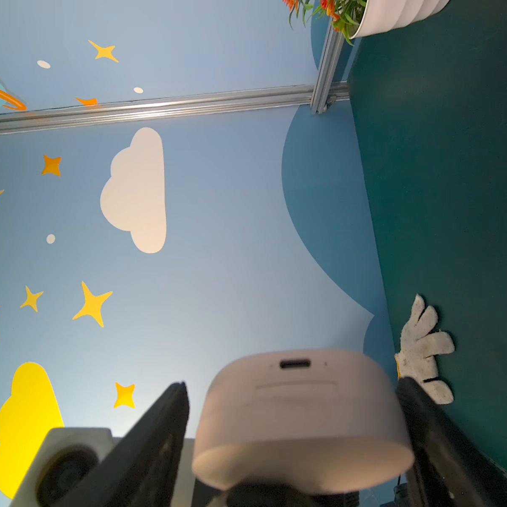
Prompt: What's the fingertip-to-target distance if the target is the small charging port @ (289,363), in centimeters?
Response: 2.5

